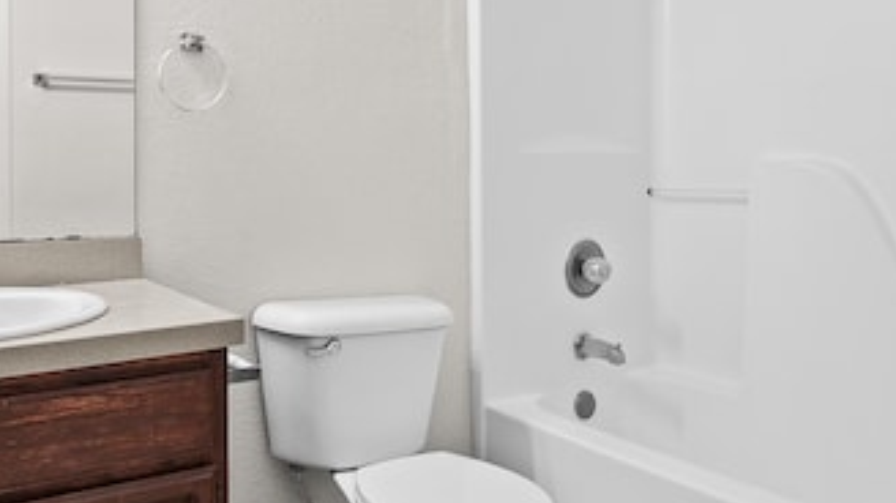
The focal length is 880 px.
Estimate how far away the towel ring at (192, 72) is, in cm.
198.1
